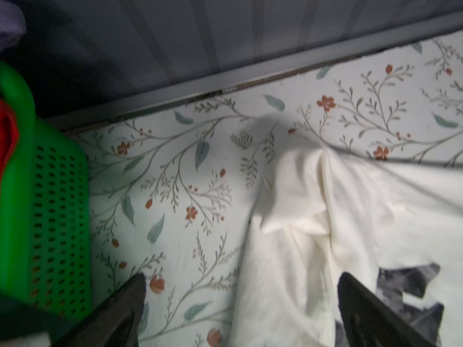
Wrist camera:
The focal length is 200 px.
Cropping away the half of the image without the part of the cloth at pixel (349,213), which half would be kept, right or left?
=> Right
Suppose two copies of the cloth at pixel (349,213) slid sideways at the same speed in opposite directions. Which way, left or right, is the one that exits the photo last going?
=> Left
